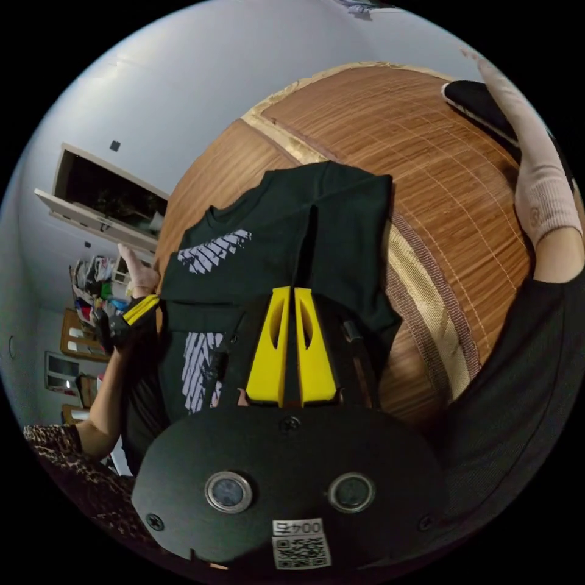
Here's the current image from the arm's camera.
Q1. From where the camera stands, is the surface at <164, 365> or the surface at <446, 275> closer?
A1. the surface at <446, 275>

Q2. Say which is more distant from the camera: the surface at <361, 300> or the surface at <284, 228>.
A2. the surface at <284, 228>

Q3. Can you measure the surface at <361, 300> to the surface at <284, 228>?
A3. 158 millimeters

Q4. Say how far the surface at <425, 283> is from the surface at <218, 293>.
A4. 309 millimeters

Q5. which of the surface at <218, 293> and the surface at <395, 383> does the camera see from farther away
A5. the surface at <218, 293>

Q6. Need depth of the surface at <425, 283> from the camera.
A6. 143 millimeters

